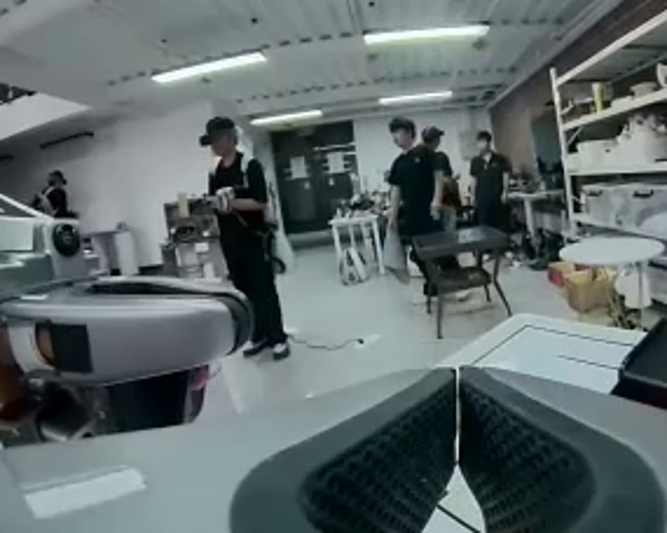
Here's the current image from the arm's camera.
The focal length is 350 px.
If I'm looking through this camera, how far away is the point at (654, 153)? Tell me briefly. The depth of the point at (654, 153) is 154.4 cm.
